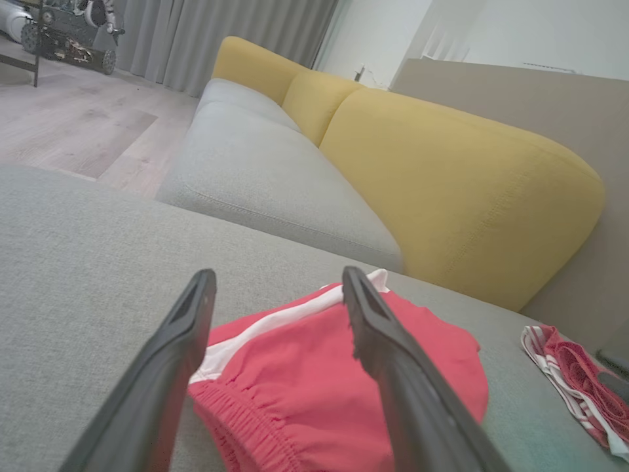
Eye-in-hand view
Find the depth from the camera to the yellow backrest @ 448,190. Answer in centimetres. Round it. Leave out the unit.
79
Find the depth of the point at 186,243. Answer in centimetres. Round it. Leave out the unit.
34
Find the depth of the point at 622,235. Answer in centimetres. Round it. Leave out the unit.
74
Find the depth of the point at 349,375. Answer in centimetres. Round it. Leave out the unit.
23
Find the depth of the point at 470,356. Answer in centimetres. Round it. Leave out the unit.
31
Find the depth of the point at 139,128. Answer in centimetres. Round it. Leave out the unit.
176
